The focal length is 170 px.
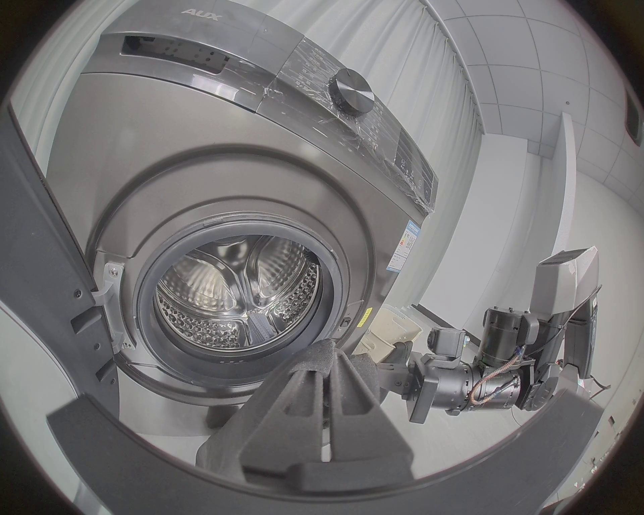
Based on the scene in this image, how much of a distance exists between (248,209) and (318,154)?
10.0cm

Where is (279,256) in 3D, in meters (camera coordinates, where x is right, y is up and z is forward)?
(-0.134, 0.000, 0.549)

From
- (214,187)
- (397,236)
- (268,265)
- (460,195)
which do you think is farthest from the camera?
(460,195)

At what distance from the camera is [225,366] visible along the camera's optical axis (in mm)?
296

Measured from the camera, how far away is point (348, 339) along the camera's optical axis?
391 mm

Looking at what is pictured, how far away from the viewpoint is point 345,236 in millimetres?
267

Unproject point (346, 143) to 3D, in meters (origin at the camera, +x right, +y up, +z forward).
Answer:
(0.031, 0.140, 0.189)

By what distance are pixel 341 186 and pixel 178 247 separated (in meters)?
0.202

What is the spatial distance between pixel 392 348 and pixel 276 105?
69.4cm

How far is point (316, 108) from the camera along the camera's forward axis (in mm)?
150

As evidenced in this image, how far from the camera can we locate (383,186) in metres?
0.249

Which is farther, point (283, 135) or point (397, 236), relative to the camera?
point (397, 236)

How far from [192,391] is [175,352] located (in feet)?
0.279

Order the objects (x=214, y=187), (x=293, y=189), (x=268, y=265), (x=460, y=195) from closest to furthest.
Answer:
(x=214, y=187), (x=293, y=189), (x=268, y=265), (x=460, y=195)

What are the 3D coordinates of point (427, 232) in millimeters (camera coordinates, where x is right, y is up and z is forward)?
(1060, 244, 1571)

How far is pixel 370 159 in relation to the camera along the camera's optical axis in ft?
0.705

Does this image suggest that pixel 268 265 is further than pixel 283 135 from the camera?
Yes

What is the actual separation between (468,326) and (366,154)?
2637 mm

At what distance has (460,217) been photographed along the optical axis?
6.110ft

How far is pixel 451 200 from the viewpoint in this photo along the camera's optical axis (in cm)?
160.7

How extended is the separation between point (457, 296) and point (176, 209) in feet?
8.517

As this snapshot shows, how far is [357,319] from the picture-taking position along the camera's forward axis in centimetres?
37.7

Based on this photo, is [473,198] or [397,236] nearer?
[397,236]
